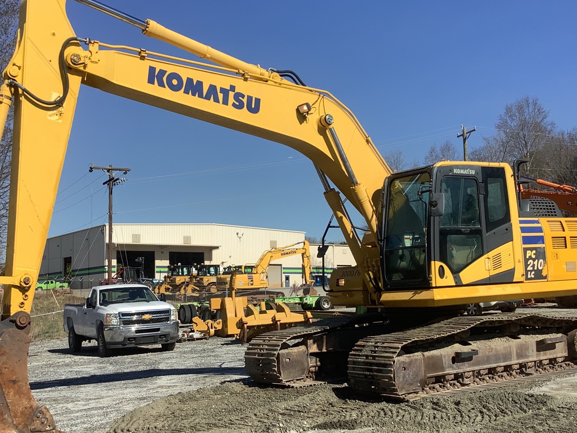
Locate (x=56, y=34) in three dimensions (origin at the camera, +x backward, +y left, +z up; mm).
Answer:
(-7201, 2616, 2045)

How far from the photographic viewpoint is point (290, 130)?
8.89 meters

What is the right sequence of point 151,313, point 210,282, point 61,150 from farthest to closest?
1. point 210,282
2. point 151,313
3. point 61,150

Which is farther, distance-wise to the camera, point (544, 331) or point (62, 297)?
point (62, 297)

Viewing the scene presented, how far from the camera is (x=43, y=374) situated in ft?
41.2

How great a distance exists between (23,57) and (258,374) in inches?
203

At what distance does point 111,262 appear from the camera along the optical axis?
40178mm

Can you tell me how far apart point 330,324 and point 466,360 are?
202 centimetres

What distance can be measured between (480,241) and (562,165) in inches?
1917

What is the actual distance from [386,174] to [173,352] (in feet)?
28.8

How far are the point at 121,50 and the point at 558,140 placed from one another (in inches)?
2035

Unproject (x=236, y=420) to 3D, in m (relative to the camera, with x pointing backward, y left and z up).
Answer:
(-7.32, 0.60, -2.35)

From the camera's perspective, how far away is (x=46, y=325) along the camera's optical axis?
25.4 m

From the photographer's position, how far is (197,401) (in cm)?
851

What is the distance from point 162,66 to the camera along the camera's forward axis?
7.90 metres

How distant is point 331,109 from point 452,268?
2.85m

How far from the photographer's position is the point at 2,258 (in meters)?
26.5

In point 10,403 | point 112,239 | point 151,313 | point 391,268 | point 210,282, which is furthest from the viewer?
point 112,239

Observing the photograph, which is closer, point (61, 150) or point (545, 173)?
point (61, 150)

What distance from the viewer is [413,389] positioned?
8.03m

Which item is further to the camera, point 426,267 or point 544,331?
point 544,331

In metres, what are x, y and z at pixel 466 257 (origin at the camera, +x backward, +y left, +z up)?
(-8.40, -2.35, -0.55)

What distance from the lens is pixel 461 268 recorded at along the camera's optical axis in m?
8.34
